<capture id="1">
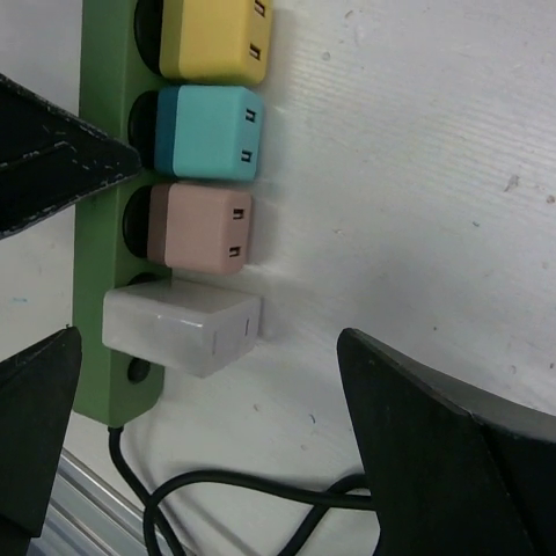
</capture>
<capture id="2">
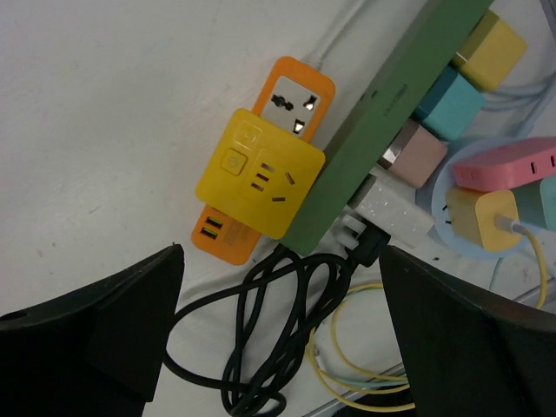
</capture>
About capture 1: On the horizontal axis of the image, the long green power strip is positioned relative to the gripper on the left.
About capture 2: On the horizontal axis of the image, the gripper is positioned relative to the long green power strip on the left.
